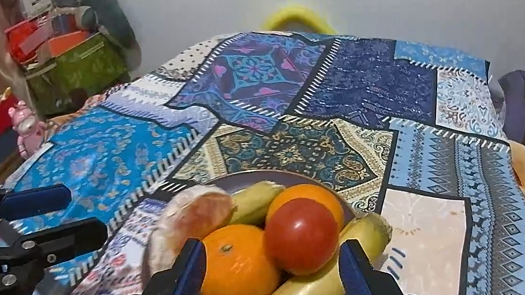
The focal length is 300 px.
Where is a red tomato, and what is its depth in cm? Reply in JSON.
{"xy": [301, 234], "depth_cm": 17.0}
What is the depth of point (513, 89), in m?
0.91
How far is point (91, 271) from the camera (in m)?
0.26
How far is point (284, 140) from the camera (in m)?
0.38
